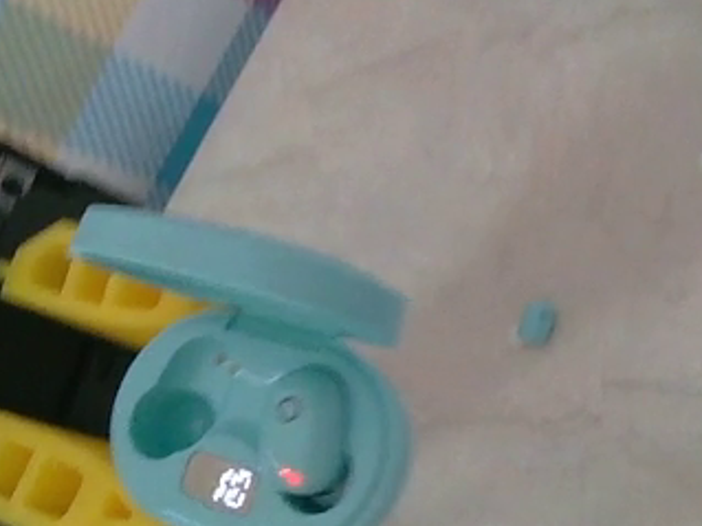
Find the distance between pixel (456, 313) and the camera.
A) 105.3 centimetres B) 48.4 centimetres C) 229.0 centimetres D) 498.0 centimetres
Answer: B
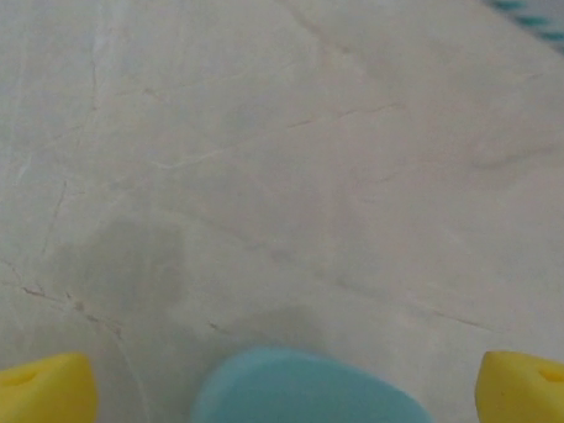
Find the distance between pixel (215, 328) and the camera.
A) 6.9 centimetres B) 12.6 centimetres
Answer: B
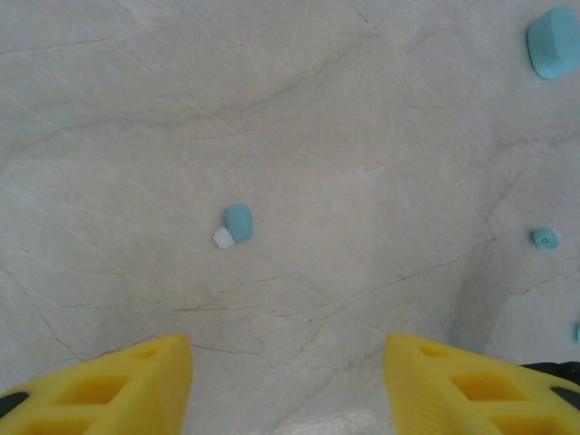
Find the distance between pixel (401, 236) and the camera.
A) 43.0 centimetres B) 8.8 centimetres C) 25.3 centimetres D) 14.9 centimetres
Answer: C
